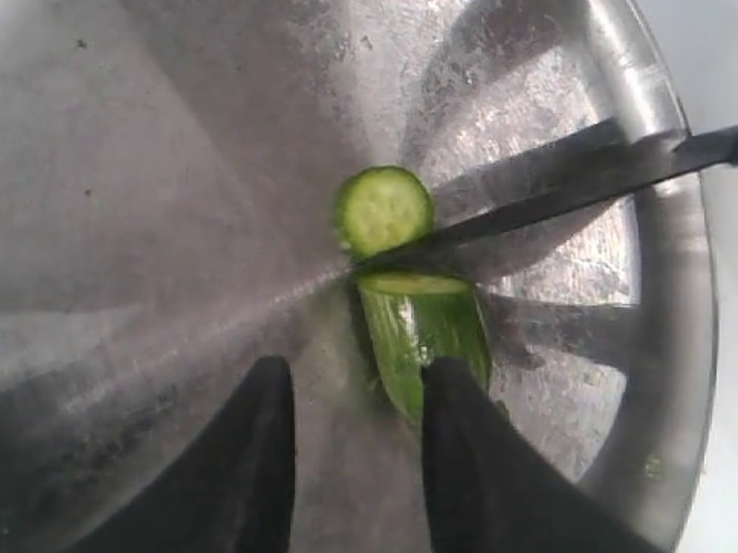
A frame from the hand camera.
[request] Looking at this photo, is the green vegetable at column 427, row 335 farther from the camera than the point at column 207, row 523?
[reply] Yes.
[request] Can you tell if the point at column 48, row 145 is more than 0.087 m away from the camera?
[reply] Yes.
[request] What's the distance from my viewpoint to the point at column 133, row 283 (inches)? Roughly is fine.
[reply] 6 in.
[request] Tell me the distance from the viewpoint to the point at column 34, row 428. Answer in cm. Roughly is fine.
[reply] 15 cm.
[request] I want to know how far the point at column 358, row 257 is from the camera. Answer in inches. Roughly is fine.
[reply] 8 in.
